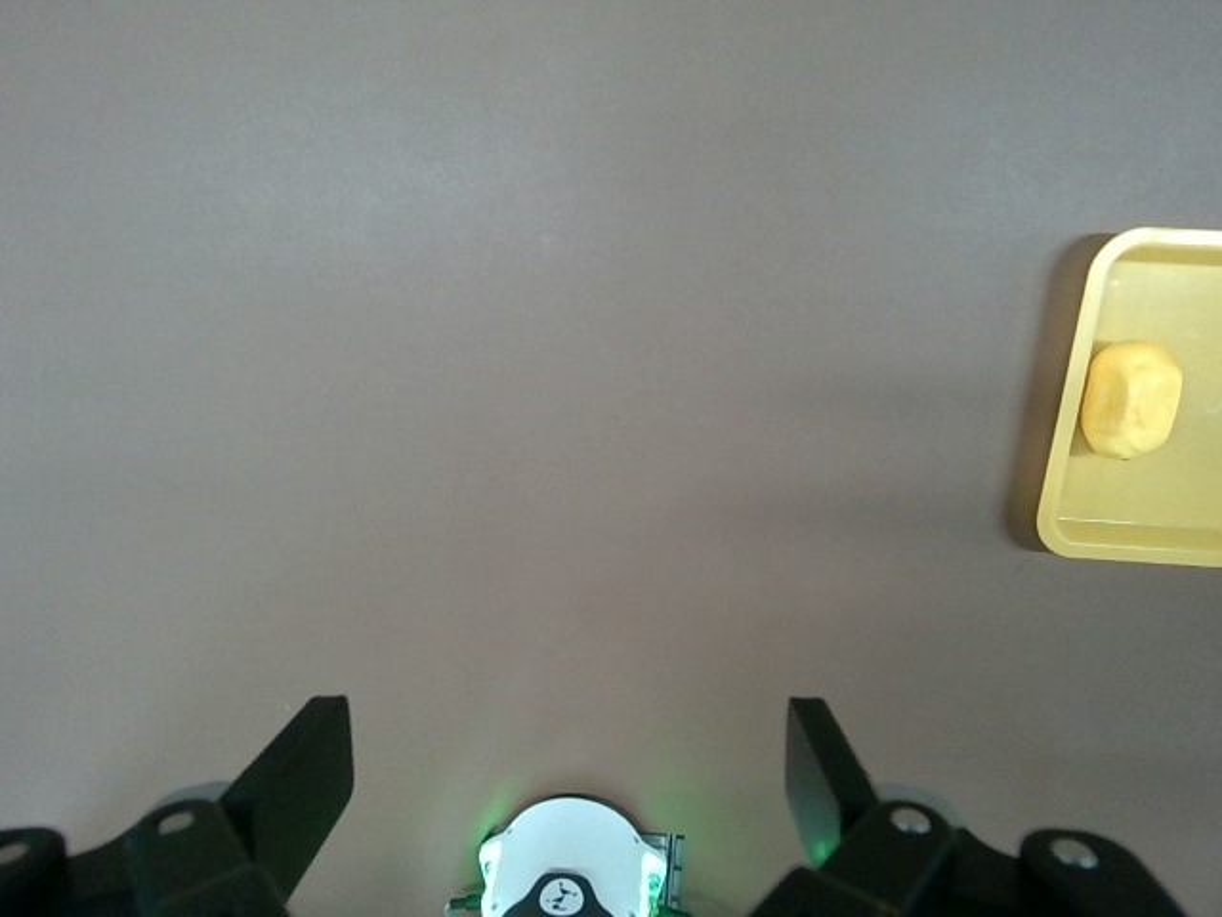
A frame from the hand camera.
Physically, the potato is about 90 millimeters in length.
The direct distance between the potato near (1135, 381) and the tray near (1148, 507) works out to 129 millimeters.
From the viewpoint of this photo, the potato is 552 millimeters away.
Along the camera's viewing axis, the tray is 614 millimeters out.
